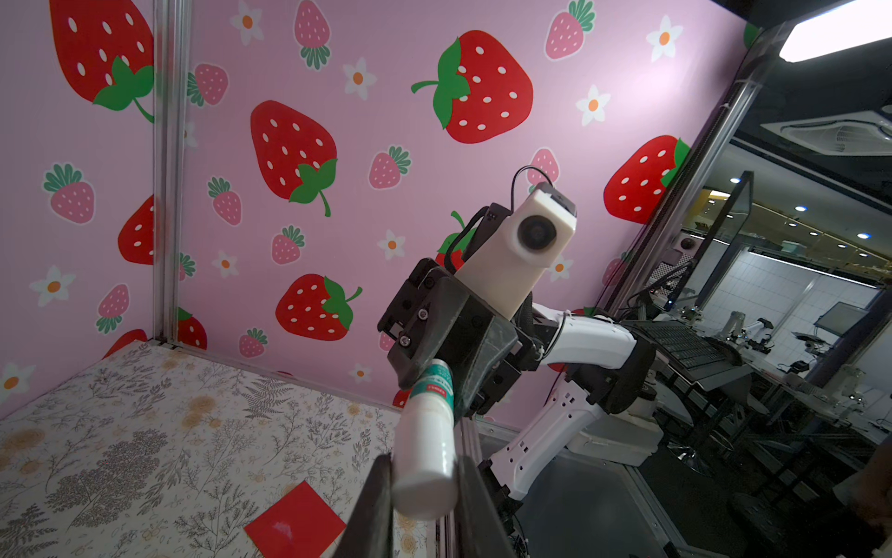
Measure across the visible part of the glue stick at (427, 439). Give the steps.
True span ~ 1.8 cm
Edges: (394, 441), (454, 438)
Span in the image = sqrt((454 - 394)**2 + (441 - 438)**2) = 60 px
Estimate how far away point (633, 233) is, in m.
0.663
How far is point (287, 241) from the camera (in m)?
0.675
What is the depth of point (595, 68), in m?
0.560
